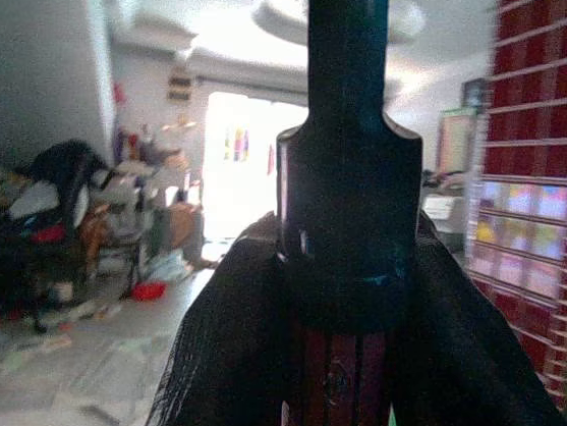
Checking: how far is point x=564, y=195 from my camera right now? 52.6 centimetres
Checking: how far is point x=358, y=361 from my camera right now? 6.4 centimetres
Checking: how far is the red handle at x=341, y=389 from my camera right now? 6.6 centimetres
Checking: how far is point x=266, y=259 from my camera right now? 6.7 centimetres
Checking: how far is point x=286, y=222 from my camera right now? 6.3 centimetres
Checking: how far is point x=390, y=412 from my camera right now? 6.8 centimetres
